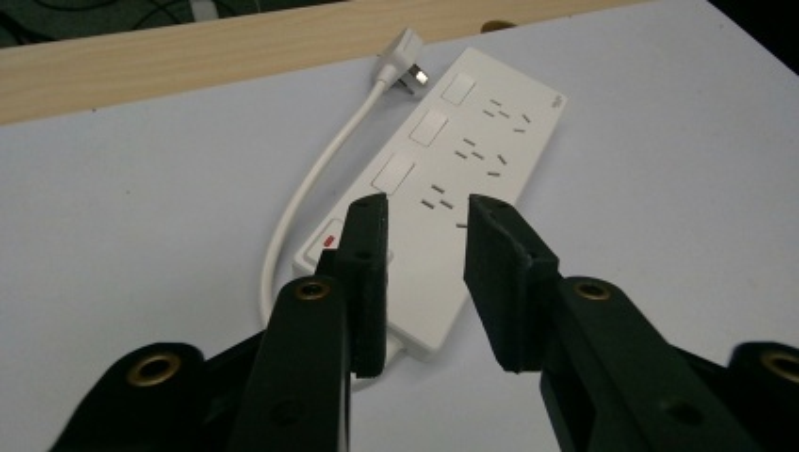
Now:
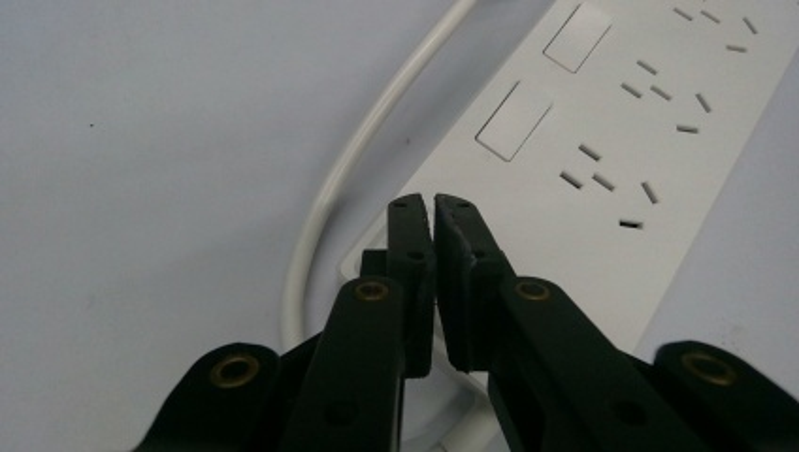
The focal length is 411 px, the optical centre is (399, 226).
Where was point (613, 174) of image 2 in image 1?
[452, 199]
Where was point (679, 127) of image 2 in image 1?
[489, 173]
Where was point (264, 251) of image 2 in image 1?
[245, 261]
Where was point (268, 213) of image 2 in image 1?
[247, 239]
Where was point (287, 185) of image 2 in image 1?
[258, 222]
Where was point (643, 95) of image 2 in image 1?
[467, 157]
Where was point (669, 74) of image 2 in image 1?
[482, 145]
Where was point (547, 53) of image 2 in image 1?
[411, 137]
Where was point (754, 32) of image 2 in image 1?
[528, 122]
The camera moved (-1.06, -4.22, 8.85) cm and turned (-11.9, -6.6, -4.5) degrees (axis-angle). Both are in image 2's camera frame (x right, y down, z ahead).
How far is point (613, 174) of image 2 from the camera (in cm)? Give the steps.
In image 1: (452, 199)
Lens distortion: small
Without the rotation = (452, 199) rotated by (11.9, 6.6, 4.5) degrees = (510, 116)
Disparity in x = 510 - 613 = -103 px
Pixels from centre = 510 - 399 = 111 px
Depth = (focal length · move right - pixels from centre · move ahead) / disparity = (411 · (-1.06) - 111 · 8.85) / (-103) = (-435.66 - 982.35) / (-103) = -1418.01 / (-103) = 13.8 cm
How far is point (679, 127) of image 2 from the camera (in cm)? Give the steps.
In image 1: (489, 173)
Lens distortion: small
Without the rotation = (489, 173) rotated by (11.9, 6.6, 4.5) degrees = (554, 89)
Disparity in x = 554 - 679 = -125 px
Pixels from centre = 554 - 399 = 155 px
Depth = (focal length · move right - pixels from centre · move ahead) / disparity = (411 · (-1.06) - 155 · 8.85) / (-125) = (-435.66 - 1371.75) / (-125) = -1807.41 / (-125) = 14.5 cm
